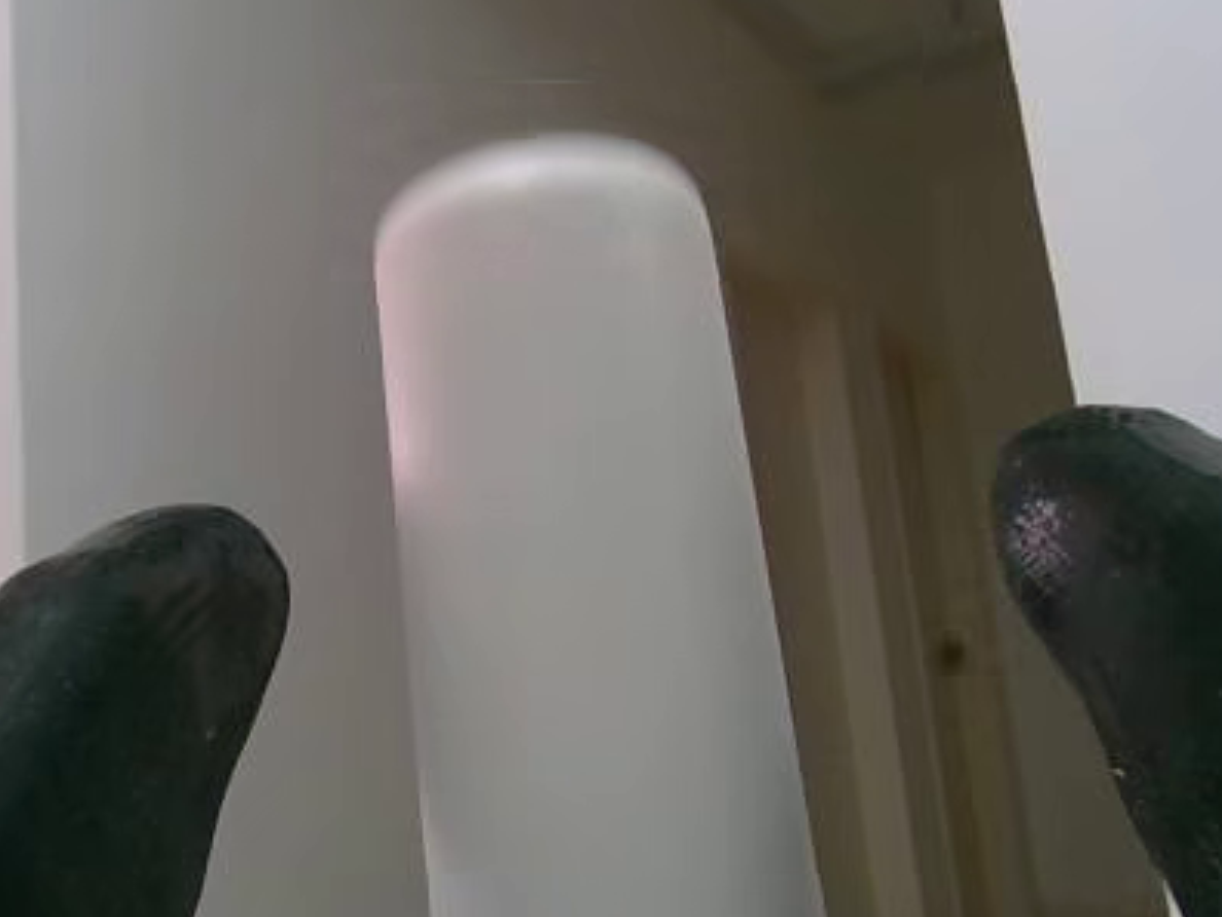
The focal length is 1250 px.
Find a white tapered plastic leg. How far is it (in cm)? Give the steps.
Pixel: (627, 900)
Endpoints: (410, 684), (777, 632)
Size in pixels = sqrt((777 - 410)**2 + (684 - 632)**2) = 371 px
Physical size ~ 2.9 cm
Depth = focal length * physical size / size in pixels = 1250 * 2.9 / 371 = 9.8 cm
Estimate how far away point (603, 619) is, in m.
0.10
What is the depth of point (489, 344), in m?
0.10
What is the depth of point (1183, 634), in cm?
7.8
